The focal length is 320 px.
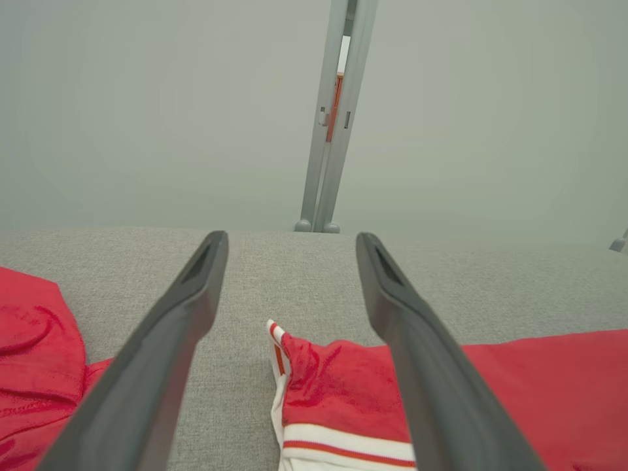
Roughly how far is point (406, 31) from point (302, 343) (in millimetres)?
652

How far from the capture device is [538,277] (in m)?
0.447

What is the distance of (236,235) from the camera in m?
0.429

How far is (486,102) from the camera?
728mm

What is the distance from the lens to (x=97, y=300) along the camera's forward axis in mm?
271

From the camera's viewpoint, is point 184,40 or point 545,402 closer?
point 545,402

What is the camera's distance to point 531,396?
0.824 feet

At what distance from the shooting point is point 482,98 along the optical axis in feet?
2.368

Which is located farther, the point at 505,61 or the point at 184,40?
the point at 505,61

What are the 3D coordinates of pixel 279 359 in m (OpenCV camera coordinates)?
(-0.023, 0.083, 0.215)

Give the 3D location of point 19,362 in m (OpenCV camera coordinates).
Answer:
(-0.183, 0.080, 0.179)

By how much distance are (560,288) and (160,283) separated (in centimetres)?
47.9

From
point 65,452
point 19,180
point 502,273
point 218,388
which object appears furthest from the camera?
point 19,180

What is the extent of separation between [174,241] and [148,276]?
82mm

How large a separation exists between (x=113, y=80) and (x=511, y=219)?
39.62 inches

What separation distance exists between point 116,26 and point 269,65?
0.281 meters

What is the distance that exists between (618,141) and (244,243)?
1004 mm

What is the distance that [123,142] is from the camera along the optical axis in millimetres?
613

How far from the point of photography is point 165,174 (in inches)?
26.21

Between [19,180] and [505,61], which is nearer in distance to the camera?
[19,180]

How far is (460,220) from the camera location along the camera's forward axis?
87.7 cm

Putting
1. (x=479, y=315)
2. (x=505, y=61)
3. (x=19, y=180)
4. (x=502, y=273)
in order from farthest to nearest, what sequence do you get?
(x=505, y=61) > (x=19, y=180) > (x=502, y=273) > (x=479, y=315)

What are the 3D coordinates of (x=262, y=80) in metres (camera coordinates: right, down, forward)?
(-0.101, -0.307, 0.617)
